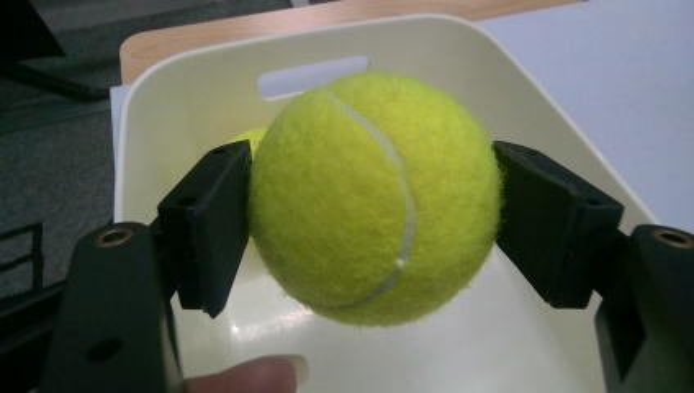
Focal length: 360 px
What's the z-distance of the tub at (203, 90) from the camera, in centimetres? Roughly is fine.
20 centimetres.
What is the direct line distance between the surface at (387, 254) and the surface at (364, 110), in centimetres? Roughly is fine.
3 centimetres.
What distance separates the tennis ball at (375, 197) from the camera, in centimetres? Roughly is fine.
6 centimetres.
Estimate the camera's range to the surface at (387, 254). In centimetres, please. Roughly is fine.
7 centimetres.
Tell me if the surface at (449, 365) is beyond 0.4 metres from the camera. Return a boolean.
False
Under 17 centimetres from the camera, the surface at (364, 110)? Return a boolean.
True
